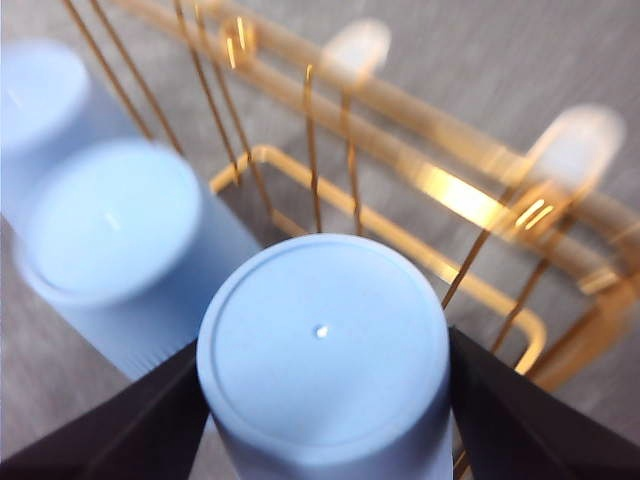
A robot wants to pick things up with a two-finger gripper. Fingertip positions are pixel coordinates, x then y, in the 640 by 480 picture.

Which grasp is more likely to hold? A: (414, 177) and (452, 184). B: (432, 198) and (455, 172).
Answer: B

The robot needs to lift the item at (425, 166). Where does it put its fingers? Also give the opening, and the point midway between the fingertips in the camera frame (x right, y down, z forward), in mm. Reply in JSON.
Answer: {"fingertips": [[416, 196], [448, 162]], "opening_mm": 34, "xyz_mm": [69, -39, 297]}

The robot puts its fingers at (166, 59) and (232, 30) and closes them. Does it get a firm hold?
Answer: Yes

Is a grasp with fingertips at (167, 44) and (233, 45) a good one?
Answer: No

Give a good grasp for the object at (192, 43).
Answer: [[176, 57], [215, 44]]

